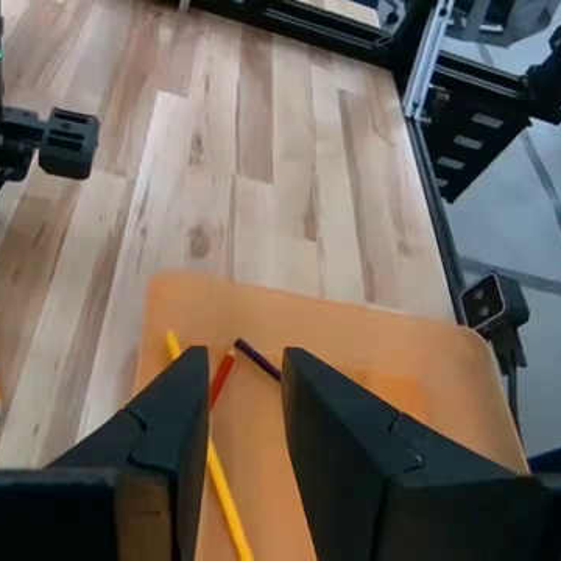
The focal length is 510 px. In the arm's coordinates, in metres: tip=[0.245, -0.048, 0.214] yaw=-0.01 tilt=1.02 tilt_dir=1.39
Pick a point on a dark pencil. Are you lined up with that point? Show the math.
Dark pencil: pixel (243, 345)
Going straight down, the gripper lands at: (121, 553)
Offset right in the picture: about 0.076 m
Offset up in the picture: about 0.141 m
Picture right, in the arm's axes = (cos(yaw), sin(yaw)) = (cos(-0.01), sin(-0.01)) = (1.000, -0.010)
Picture up, in the arm's axes = (-sin(yaw), cos(yaw)) = (0.010, 1.000)
Move = offset right * picture right + offset up * picture up = 0.076 * (1.000, -0.010) + 0.141 * (0.010, 1.000) = (0.077, 0.140) m
Goal = tip + move = (0.245, -0.048) + (0.077, 0.140) = (0.322, 0.092) m
Length of the move = sqrt(0.077^2 + 0.140^2) = 0.160 m
Lined up (within 0.02 m)? 0.160 >= 0.02, so no
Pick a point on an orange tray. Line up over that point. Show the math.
Orange tray: pixel (416, 359)
Going straight down, the gripper lands at: (121, 553)
Offset right in the picture: about 0.214 m
Offset up in the picture: about 0.141 m
Picture right, in the arm's axes = (cos(yaw), sin(yaw)) = (cos(-0.01), sin(-0.01)) = (1.000, -0.010)
Picture up, in the arm's axes = (-sin(yaw), cos(yaw)) = (0.010, 1.000)
Move = offset right * picture right + offset up * picture up = 0.214 * (1.000, -0.010) + 0.141 * (0.010, 1.000) = (0.215, 0.139) m
Goal = tip + move = (0.245, -0.048) + (0.215, 0.139) = (0.460, 0.091) m
Length of the move = sqrt(0.215^2 + 0.139^2) = 0.256 m
Already lined up (within 0.02 m)? 0.256 >= 0.02, so no
